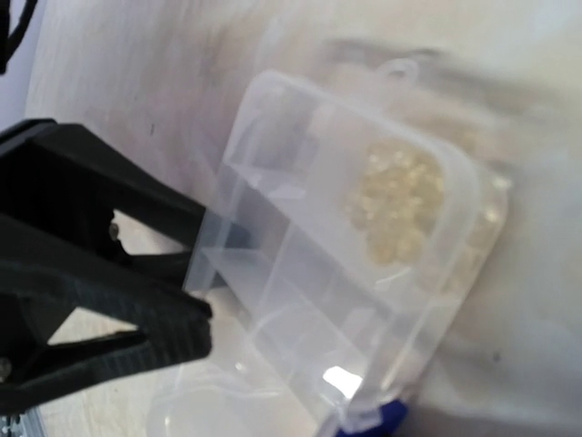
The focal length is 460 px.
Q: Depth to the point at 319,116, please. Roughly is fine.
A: 12 centimeters.
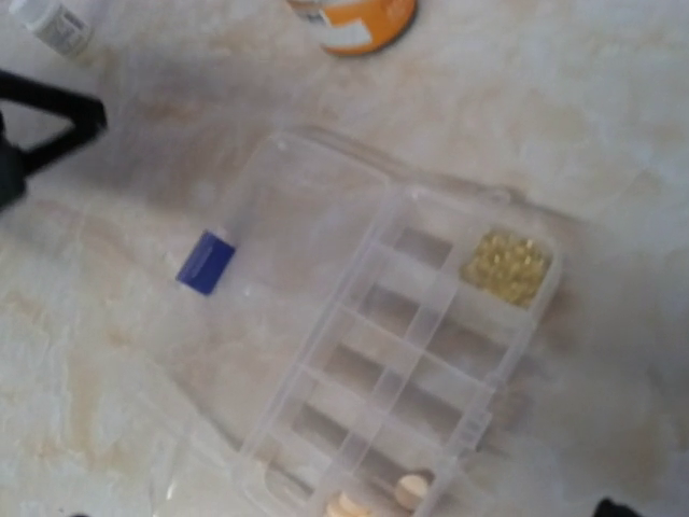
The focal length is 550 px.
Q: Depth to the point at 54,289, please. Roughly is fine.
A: 30 centimeters.
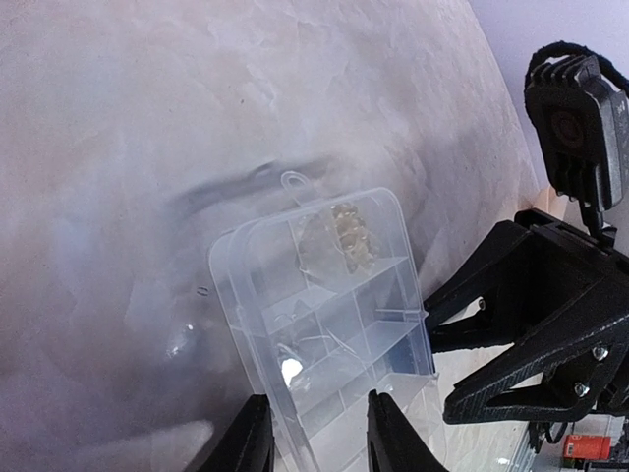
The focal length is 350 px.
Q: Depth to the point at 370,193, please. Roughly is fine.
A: 14 centimeters.
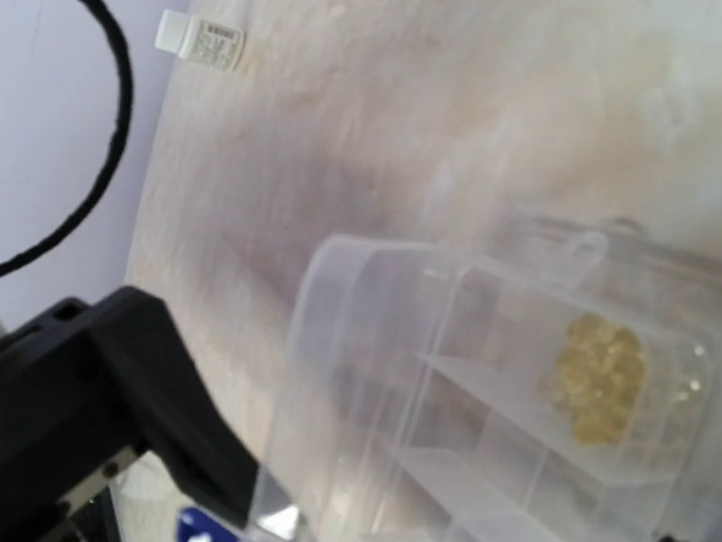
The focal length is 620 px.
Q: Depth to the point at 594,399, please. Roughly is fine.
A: 12 centimeters.
